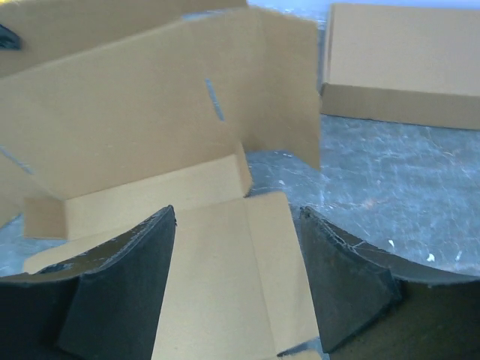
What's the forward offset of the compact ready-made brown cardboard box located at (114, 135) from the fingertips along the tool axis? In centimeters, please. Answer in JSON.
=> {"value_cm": 17.4}
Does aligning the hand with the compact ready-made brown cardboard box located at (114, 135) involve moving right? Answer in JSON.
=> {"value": false}
